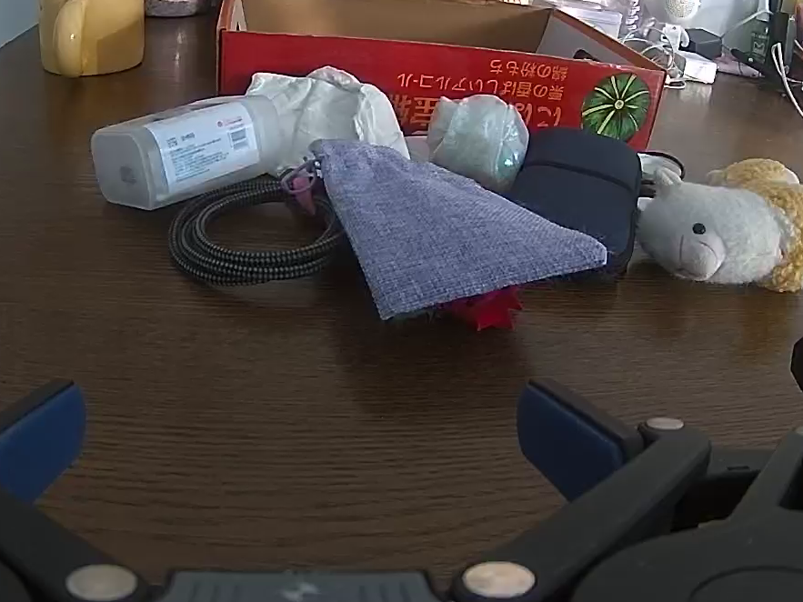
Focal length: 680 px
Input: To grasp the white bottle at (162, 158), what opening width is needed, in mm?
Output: 44 mm
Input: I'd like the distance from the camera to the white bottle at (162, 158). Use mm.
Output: 316 mm
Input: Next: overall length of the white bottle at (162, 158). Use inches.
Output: 4.0 in
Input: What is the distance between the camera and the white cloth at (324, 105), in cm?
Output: 40.7 cm
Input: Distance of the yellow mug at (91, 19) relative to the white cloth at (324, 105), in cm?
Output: 24.7 cm
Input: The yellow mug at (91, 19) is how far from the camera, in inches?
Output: 21.0 in
